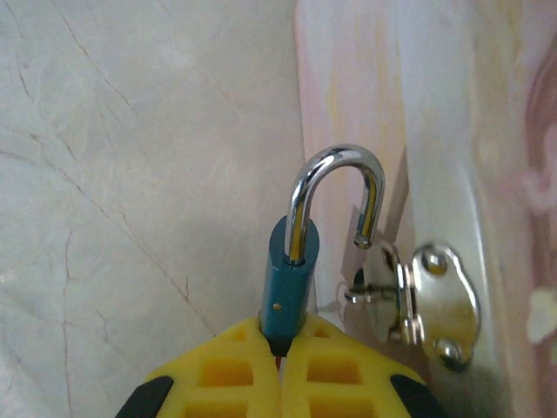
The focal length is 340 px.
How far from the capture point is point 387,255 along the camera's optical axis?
8.0 centimetres

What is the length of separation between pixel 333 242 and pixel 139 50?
0.101m

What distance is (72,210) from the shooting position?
11.7 cm

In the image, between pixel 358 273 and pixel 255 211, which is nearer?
pixel 358 273

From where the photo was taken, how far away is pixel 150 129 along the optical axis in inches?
4.96

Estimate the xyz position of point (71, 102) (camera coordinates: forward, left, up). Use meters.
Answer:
(0.120, 0.072, 0.038)

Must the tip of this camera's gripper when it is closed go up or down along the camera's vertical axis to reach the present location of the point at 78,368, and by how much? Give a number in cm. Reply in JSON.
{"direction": "down", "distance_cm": 1.7}

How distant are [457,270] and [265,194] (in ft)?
0.274

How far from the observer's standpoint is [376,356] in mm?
70

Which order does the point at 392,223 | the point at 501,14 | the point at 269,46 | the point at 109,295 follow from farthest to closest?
the point at 269,46 > the point at 109,295 > the point at 392,223 > the point at 501,14

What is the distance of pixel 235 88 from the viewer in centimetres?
13.6

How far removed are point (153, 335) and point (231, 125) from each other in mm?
82

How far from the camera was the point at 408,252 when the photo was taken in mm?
75

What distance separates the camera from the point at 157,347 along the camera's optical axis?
0.119 meters

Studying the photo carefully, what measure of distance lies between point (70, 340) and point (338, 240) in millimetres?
95

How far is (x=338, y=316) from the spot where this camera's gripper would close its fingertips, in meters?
0.029

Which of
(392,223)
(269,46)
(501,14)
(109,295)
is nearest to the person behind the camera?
(501,14)

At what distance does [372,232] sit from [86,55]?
0.118 m

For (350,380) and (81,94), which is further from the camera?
(81,94)

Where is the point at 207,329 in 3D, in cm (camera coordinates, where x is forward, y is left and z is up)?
(12.4, 2.4, -4.3)

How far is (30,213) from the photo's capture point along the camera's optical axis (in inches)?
4.46

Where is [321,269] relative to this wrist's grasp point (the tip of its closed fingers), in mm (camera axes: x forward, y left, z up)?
(33, -16, 13)

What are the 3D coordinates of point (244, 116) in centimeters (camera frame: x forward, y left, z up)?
(13.6, 1.2, 3.7)

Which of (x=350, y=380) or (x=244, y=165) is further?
(x=244, y=165)

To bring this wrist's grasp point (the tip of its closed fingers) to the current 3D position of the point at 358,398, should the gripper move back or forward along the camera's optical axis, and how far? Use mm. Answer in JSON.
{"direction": "back", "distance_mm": 34}

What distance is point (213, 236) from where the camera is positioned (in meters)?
0.128

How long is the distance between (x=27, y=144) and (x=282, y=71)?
0.098m
